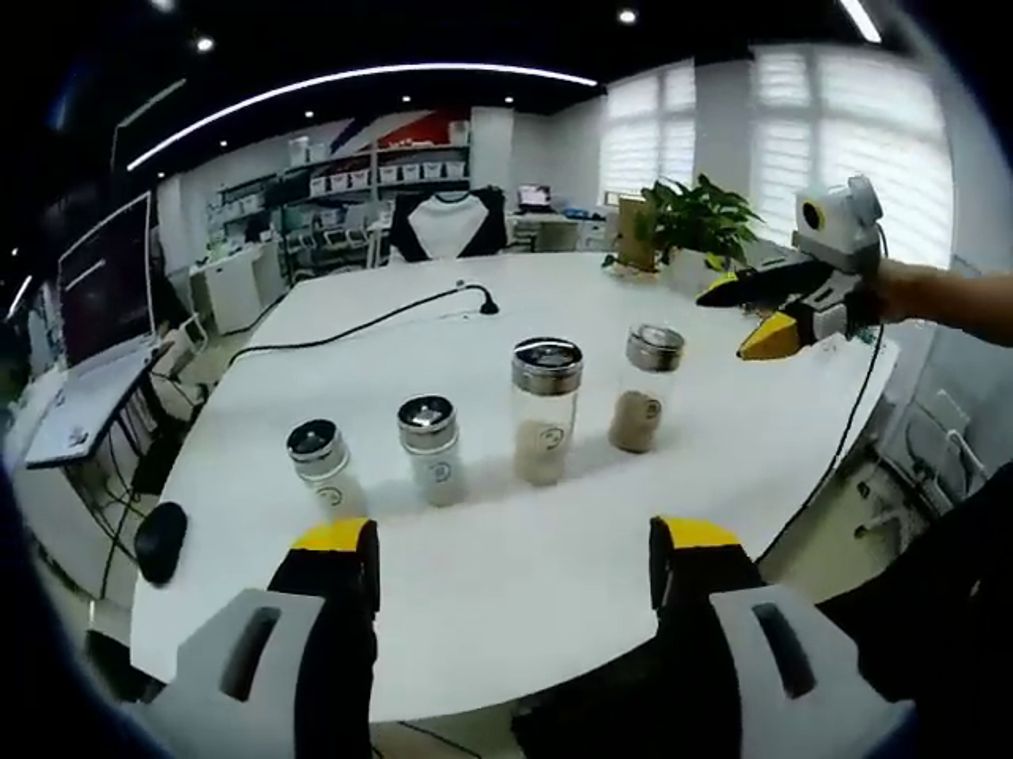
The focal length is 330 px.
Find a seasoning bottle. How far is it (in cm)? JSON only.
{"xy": [546, 362], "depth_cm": 24.0}
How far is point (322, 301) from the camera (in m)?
0.763
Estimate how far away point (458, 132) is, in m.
3.943
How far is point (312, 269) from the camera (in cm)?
385.6
